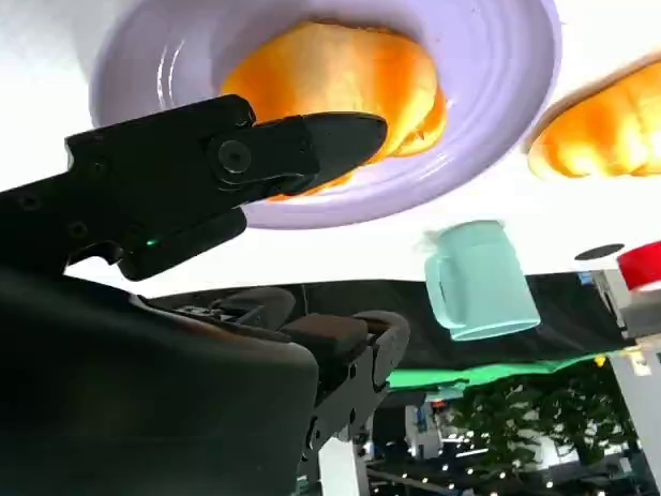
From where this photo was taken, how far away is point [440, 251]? 15.2 in.
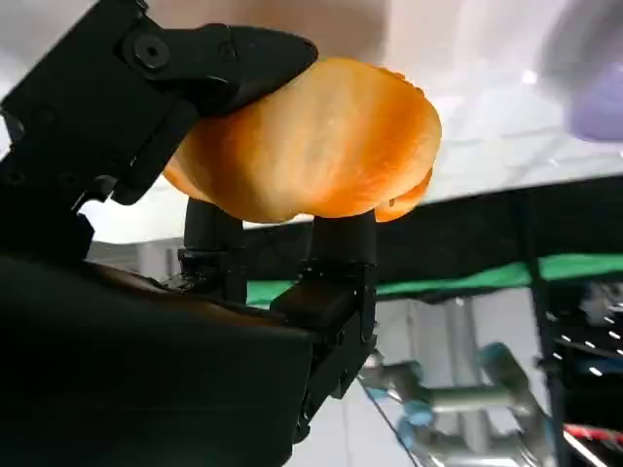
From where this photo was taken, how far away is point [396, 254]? 32.1 in.
